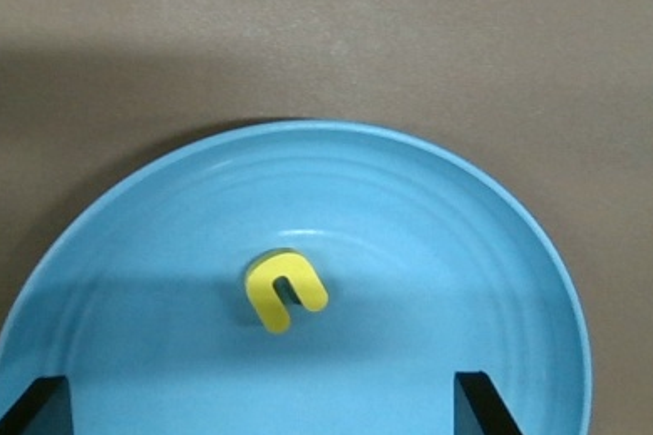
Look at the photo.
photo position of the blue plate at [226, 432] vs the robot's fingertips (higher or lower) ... lower
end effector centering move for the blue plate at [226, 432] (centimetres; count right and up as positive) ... (-2, -5)
